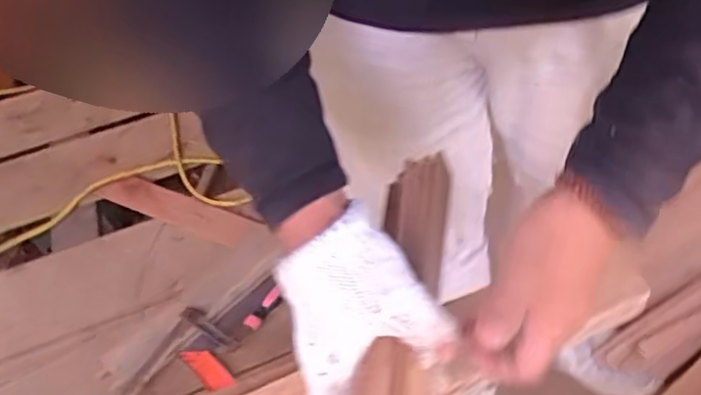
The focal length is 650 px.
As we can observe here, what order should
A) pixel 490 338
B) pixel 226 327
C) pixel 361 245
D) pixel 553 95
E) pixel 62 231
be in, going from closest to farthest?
pixel 490 338, pixel 361 245, pixel 553 95, pixel 226 327, pixel 62 231

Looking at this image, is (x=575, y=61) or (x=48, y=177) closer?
(x=575, y=61)

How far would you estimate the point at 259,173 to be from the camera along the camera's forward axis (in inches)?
16.16

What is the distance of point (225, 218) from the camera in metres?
1.300

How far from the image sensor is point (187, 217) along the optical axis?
133.7cm

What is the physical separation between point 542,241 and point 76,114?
1402 millimetres

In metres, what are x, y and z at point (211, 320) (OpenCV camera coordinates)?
(-0.226, 0.205, 1.128)

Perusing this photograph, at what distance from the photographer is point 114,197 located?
1.411m

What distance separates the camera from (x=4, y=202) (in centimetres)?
147.9

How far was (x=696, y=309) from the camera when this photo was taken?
0.994 metres

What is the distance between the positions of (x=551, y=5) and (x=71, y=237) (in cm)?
113.8

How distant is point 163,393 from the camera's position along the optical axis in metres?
1.072

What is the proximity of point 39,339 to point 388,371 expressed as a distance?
1.013 meters

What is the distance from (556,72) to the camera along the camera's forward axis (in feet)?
1.921

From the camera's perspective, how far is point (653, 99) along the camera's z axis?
0.362 meters

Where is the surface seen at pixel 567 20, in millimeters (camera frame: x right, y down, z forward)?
(173, -142, 505)

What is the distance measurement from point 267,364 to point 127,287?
330mm

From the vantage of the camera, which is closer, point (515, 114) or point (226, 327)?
point (515, 114)

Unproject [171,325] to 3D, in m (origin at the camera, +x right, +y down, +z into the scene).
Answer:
(-0.303, 0.222, 1.181)

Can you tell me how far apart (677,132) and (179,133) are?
4.143ft

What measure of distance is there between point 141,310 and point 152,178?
31.6cm

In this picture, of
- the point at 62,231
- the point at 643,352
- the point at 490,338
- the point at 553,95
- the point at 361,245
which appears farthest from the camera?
the point at 62,231

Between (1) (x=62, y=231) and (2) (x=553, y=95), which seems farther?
(1) (x=62, y=231)
